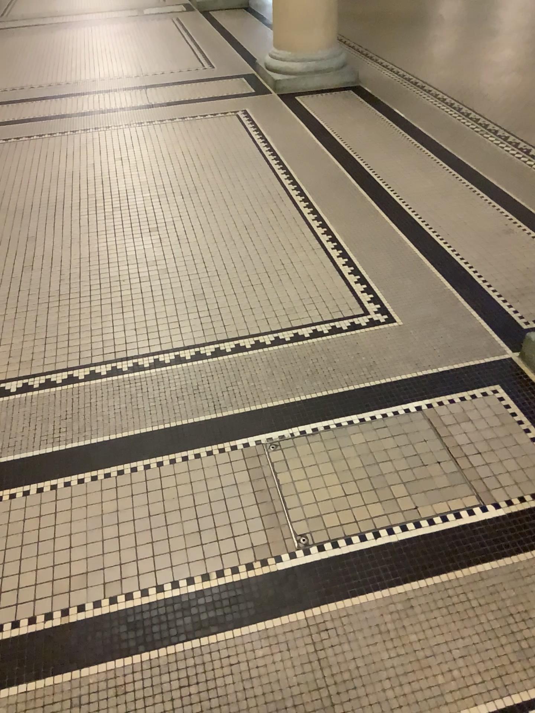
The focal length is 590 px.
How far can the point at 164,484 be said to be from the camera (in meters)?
1.80

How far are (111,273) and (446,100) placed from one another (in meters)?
3.27

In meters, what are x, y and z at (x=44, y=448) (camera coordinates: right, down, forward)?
(-0.72, 0.33, 1.93)

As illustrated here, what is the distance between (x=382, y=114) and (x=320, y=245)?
213 centimetres

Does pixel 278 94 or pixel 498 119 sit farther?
pixel 278 94

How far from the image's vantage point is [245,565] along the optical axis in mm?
1564

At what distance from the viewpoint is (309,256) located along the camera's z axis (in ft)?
9.29

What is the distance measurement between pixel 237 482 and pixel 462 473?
678mm

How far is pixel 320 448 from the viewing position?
1.88 m

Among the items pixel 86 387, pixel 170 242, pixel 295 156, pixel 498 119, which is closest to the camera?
pixel 86 387

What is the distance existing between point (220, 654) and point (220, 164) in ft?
10.1

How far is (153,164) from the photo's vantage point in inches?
152

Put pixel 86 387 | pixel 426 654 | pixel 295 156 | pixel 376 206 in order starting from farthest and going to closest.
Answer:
pixel 295 156 → pixel 376 206 → pixel 86 387 → pixel 426 654

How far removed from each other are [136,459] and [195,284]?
104 centimetres

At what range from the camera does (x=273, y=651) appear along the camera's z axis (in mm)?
1380

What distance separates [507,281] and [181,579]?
184 cm

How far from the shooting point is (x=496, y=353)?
218cm

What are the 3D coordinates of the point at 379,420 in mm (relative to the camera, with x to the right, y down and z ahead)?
(374, 238, 1958)

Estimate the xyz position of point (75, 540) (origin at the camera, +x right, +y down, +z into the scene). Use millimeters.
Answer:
(-535, 536, 1651)

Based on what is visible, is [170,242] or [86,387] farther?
[170,242]

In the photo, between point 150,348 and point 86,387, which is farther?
point 150,348

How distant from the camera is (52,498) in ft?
5.78

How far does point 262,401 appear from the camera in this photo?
2061 mm
